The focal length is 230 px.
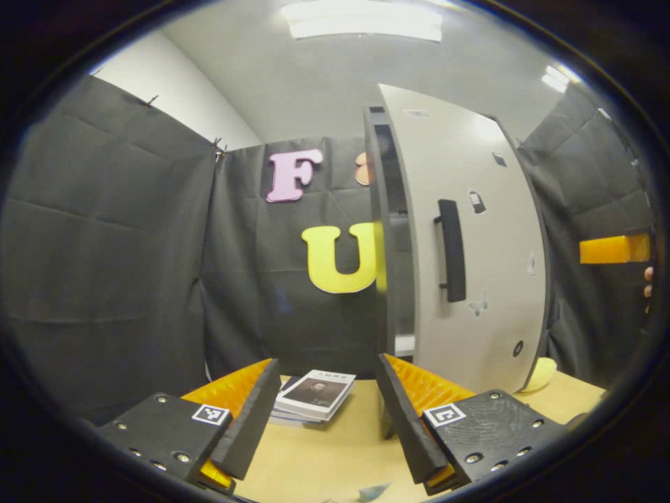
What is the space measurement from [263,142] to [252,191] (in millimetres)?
2176

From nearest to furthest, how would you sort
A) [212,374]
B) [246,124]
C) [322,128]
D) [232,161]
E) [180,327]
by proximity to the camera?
[180,327], [212,374], [232,161], [246,124], [322,128]

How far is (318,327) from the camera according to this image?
37.27 inches

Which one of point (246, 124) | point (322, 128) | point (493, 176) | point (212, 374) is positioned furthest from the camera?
point (322, 128)

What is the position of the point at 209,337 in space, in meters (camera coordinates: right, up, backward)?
(-0.645, -0.503, -0.944)

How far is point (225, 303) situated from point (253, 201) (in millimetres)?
619

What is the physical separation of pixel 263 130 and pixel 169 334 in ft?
9.373

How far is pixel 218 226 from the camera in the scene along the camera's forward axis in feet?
3.506

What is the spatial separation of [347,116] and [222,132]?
1495 mm

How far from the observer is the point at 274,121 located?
2.312m

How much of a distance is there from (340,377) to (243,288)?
2.103 feet

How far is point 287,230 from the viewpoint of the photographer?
1.058 m

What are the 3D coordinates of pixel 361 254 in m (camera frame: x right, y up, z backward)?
(0.115, -0.016, -0.971)

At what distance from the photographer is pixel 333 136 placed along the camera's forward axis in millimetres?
1194

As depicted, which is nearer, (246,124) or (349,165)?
(349,165)

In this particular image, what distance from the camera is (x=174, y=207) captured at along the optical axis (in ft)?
2.822

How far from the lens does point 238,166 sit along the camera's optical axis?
3.840ft

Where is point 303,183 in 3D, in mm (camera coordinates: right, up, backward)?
(-161, 406, -1113)

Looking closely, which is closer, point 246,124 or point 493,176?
point 493,176

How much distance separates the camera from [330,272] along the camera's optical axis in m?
0.978

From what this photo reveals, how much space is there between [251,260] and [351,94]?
2.345 meters

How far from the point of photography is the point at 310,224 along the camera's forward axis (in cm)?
105.5

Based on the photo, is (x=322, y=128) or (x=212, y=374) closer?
(x=212, y=374)
